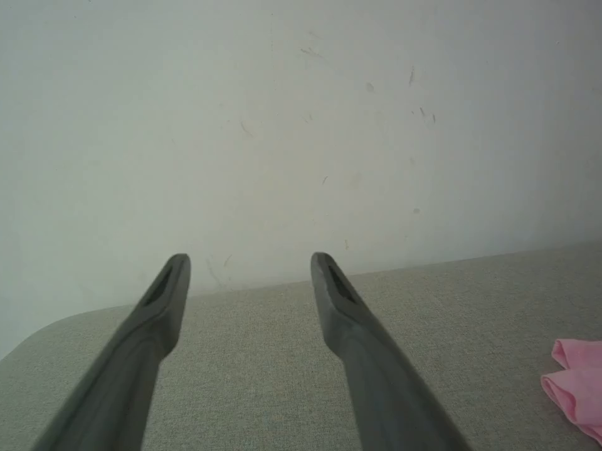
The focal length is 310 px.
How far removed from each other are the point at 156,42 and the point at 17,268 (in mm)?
498

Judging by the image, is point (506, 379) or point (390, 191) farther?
point (390, 191)

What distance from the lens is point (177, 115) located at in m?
0.463

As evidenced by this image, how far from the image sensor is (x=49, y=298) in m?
0.554

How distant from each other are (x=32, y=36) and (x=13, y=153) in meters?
0.191

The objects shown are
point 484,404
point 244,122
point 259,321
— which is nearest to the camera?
point 484,404

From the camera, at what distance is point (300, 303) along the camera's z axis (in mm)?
388

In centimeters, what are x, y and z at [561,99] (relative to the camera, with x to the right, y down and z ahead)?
(41.0, -20.0, 51.0)

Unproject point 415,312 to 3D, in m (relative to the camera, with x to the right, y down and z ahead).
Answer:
(0.116, 0.090, 0.332)

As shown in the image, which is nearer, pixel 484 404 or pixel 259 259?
pixel 484 404

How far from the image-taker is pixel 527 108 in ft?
1.683

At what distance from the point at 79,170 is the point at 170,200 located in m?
0.160

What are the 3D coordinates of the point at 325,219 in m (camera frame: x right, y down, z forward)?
(0.042, -0.011, 0.565)

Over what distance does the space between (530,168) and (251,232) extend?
0.490 m

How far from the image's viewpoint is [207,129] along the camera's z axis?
478 mm

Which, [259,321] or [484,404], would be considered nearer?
[484,404]

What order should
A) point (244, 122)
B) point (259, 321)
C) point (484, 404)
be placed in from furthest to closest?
1. point (244, 122)
2. point (259, 321)
3. point (484, 404)

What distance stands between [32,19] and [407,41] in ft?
1.834

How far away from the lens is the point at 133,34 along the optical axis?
41.2 centimetres

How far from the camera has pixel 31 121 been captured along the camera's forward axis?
433mm

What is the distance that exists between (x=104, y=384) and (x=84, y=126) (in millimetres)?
534

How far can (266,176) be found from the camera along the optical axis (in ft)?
1.713

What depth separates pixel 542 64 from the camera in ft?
1.602
